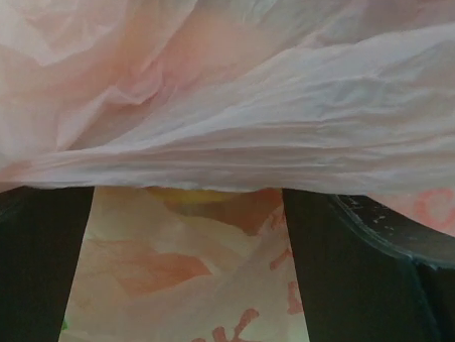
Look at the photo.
[request] What's the spacing between the jaw tips and the plastic bag located at x=186, y=282?
(a) 46 millimeters (b) 20 millimeters (c) 30 millimeters
[reply] a
